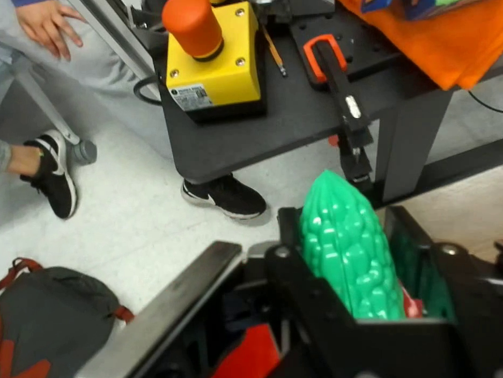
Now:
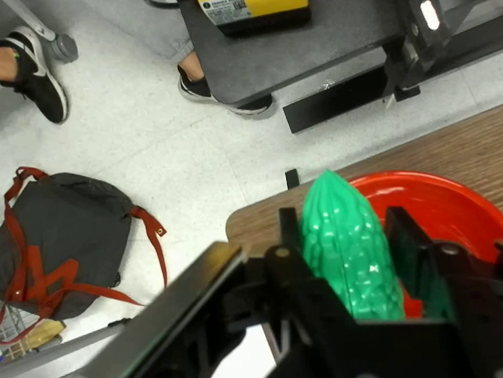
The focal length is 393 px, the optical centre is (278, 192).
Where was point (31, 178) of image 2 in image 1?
[26, 269]
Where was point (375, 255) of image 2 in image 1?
moved
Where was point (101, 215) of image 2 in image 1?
[84, 311]
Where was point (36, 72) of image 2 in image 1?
[55, 171]
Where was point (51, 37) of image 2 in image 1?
[75, 141]
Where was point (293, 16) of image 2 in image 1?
[252, 109]
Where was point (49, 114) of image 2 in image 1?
[57, 208]
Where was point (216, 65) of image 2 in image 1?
[182, 146]
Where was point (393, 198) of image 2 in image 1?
hidden
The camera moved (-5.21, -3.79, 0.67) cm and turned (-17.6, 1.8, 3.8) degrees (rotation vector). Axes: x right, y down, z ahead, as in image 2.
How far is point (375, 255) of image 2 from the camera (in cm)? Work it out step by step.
Match in image 1: it moved, so can't triangulate
Estimated depth ~ 14.7 cm
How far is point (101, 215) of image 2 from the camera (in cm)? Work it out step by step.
Match in image 1: (84, 311)
Lens distortion: small
With the camera's turn undone = (84, 311) rotated by (17.6, -1.8, -3.8) degrees = (82, 200)
Shift in x = 82 - 101 = -19 px
Pixels from centre = 82 - 278 = -196 px
Depth = (focal length * move right - pixels from centre * move ahead) / shift = (393 * (-5.21) - (-196) * 0.67) / (-19) = (-2047.53 - (-131.32)) / (-19) = -1916.21 / (-19) = 100.9 cm
